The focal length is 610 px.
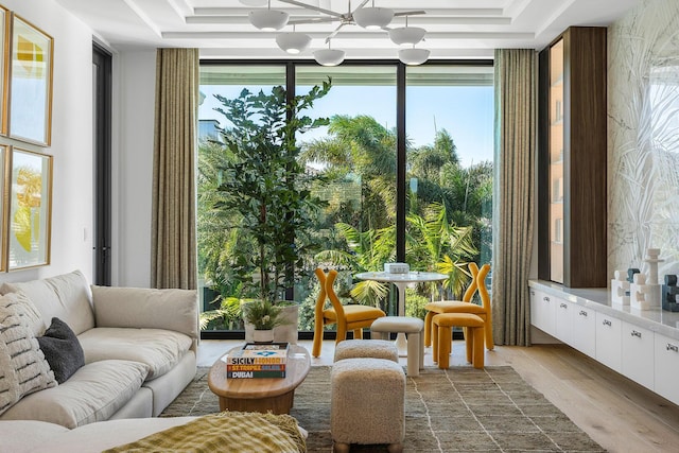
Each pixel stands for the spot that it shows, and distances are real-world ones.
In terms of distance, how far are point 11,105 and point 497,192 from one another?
4.08m

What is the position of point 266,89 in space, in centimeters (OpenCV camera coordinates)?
(-71, -133, 594)

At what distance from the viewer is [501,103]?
5.75m

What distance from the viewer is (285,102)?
5.76m

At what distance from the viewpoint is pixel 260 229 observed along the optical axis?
210 inches

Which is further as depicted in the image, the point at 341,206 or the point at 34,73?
the point at 341,206

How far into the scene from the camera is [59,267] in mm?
4418

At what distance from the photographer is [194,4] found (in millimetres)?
5102

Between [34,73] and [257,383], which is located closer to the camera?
[257,383]

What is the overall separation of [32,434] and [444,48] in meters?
4.72

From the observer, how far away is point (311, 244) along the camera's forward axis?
18.6 feet

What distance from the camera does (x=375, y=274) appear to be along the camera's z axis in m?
5.20

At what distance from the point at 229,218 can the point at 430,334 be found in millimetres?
2185

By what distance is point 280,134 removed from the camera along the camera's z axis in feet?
17.9

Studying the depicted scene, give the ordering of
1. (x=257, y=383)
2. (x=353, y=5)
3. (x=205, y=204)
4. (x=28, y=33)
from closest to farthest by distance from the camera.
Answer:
(x=257, y=383)
(x=28, y=33)
(x=353, y=5)
(x=205, y=204)

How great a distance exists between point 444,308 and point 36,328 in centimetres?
310

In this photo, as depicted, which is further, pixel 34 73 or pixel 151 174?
pixel 151 174

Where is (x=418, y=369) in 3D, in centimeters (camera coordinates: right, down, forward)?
(59, 106, 454)

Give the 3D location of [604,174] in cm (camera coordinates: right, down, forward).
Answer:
(218, -43, 505)

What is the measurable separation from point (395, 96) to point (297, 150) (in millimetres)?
1194

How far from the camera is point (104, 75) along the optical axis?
5660 mm

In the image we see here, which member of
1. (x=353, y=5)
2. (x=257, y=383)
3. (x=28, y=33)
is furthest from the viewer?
(x=353, y=5)

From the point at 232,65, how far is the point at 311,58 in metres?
0.77
